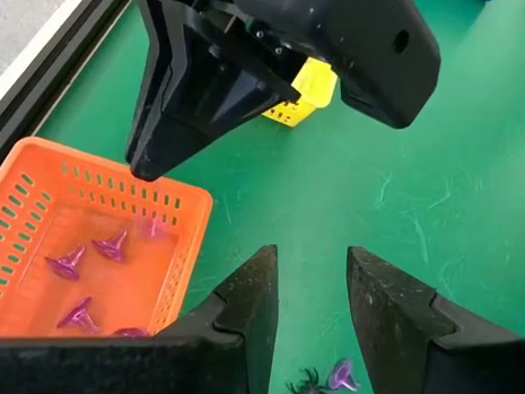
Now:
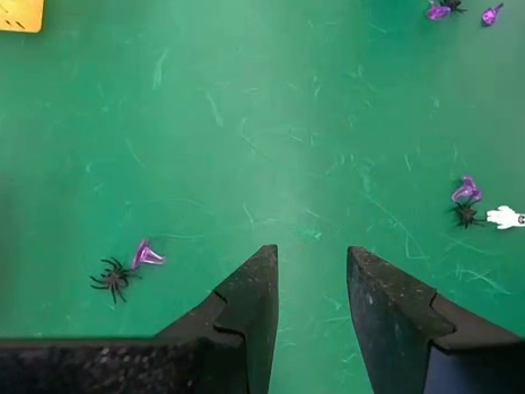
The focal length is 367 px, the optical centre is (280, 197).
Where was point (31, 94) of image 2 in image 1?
[272, 178]
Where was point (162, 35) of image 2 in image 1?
[387, 162]
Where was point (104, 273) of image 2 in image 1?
[299, 383]
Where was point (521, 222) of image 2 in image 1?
out of view
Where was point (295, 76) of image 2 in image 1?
[491, 235]
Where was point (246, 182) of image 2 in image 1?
hidden
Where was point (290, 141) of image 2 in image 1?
[482, 298]
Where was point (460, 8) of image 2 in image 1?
out of view
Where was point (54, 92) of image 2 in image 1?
[292, 183]
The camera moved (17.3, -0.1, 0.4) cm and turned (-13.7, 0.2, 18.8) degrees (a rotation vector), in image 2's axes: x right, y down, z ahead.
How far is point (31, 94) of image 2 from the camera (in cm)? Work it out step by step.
Same point in image 1: (272, 178)
Lens distortion: small
With the camera's turn undone = (272, 178) rotated by (13.7, -0.2, -18.8) degrees = (250, 93)
Shift in x = 250 - 31 = 219 px
Pixels from centre = 250 - 280 = -30 px
Depth = (focal length * move right - pixels from centre * move ahead) / shift = (367 * 17.3 - (-30) * 0.4) / 219 = (6349.1 - (-12)) / 219 = 6361.1 / 219 = 29.0 cm
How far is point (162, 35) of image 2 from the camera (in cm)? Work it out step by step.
Same point in image 1: (387, 162)
Lens distortion: small
With the camera's turn undone = (387, 162) rotated by (13.7, -0.2, -18.8) degrees = (360, 36)
Shift in x = 360 - 162 = 198 px
Pixels from centre = 360 - 280 = 80 px
Depth = (focal length * move right - pixels from centre * move ahead) / shift = (367 * 17.3 - 80 * 0.4) / 198 = (6349.1 - 32) / 198 = 6317.1 / 198 = 31.9 cm
